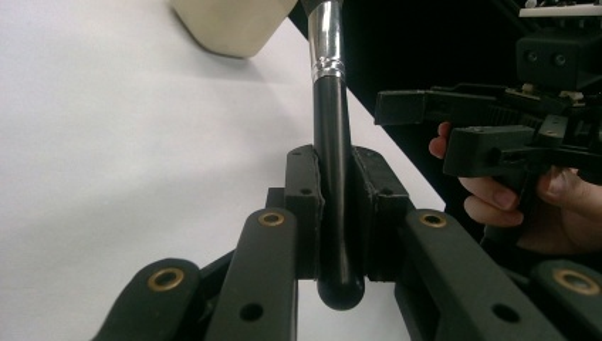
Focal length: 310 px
Q: how far is it pixel (570, 73) to pixel (520, 141)
[A] 5.0 inches [B] 2.8 inches
A: [B]
Q: Camera distance of pixel (57, 309)?
[A] 4.1 inches [B] 2.3 inches
A: [A]
Q: How far is pixel (520, 141) from where the picture was taken?
[A] 10.5 inches [B] 19.4 inches [C] 5.6 inches
A: [C]
